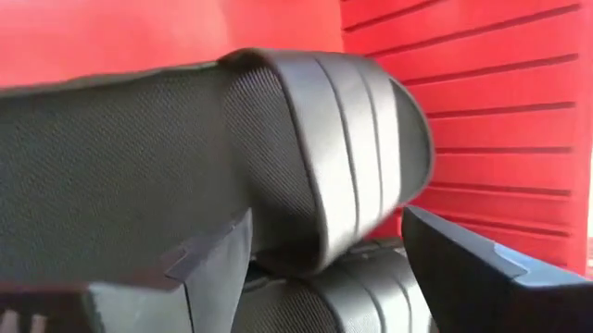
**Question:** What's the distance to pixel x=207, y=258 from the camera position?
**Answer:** About 0.067 meters.

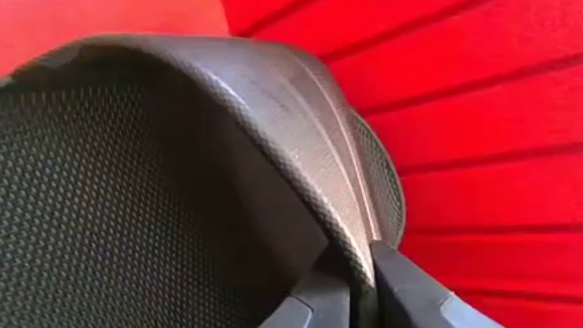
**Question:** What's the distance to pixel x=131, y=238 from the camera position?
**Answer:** About 0.145 meters.

